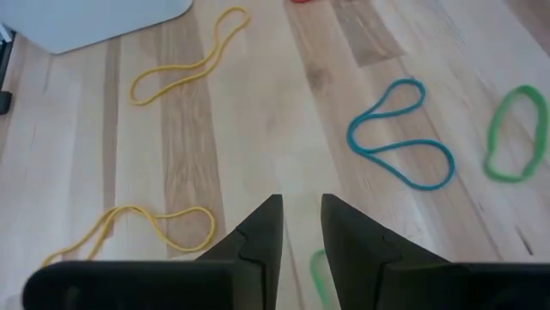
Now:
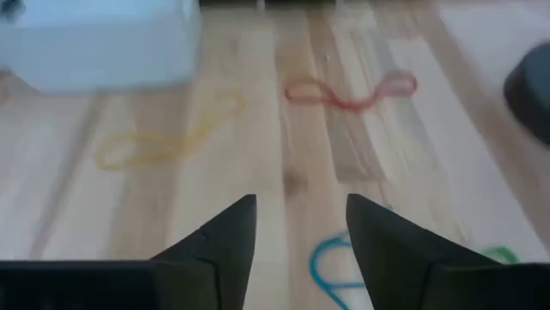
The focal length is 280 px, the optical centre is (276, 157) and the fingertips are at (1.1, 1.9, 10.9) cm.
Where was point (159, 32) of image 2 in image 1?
out of view
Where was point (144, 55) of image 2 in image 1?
out of view
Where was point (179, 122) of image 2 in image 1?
[193, 47]
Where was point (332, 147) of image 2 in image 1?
[346, 37]
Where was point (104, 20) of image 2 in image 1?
out of view
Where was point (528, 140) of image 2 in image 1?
out of view
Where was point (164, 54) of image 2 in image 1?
out of view
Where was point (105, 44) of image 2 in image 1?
out of view
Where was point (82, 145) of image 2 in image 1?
[113, 89]
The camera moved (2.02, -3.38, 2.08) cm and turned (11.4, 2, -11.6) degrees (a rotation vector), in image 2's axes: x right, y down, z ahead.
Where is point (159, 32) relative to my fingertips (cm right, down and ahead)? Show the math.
In image 1: out of view, so can't triangulate
Estimated depth: about 24.0 cm
Right of the camera = (x - centre x) * depth / focal length = (159 - 276) * 24.0 / 280 = -10.0 cm
Down from the camera = (y - centre y) * depth / focal length = (32 - 157) * 24.0 / 280 = -10.7 cm
From the fingertips = (right, down, depth) - fingertips = (-10.0, -10.7, 24.0) - (1.1, 1.9, 10.9) = (-11.1, -12.6, 13.1) cm
Between the fingers? no
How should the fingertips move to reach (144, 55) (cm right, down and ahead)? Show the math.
In image 1: out of view, so can't triangulate
Estimated depth: about 25.9 cm
Right of the camera = (x - centre x) * depth / focal length = (144 - 276) * 25.9 / 280 = -12.2 cm
Down from the camera = (y - centre y) * depth / focal length = (55 - 157) * 25.9 / 280 = -9.4 cm
From the fingertips = (right, down, depth) - fingertips = (-12.2, -9.4, 25.9) - (1.1, 1.9, 10.9) = (-13.3, -11.3, 15.0) cm
Between the fingers? no
